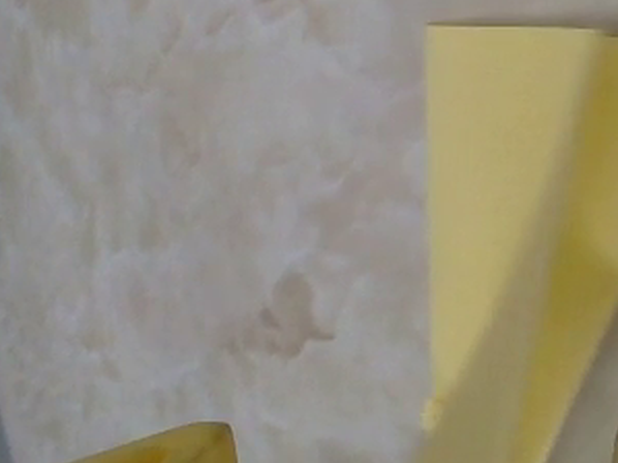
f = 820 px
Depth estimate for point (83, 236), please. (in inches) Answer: 17.8
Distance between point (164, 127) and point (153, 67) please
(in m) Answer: 0.025
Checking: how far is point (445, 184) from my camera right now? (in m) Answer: 0.204
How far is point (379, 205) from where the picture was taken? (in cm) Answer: 23.4
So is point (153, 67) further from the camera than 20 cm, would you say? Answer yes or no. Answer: yes
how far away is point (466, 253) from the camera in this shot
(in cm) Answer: 20.2
